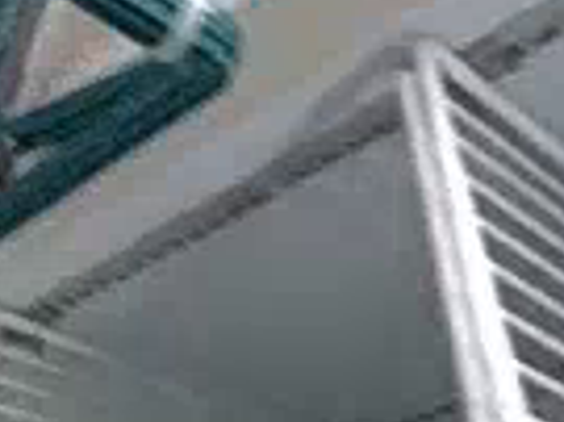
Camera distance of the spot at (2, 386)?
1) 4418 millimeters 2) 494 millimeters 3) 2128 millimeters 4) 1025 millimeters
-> 2) 494 millimeters
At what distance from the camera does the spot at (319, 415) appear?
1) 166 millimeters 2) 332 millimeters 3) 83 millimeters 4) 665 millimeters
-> 4) 665 millimeters
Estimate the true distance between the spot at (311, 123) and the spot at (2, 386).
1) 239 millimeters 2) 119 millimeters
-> 1) 239 millimeters
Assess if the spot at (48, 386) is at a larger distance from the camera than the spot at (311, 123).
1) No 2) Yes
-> 2) Yes
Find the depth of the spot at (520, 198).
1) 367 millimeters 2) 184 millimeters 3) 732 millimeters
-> 1) 367 millimeters
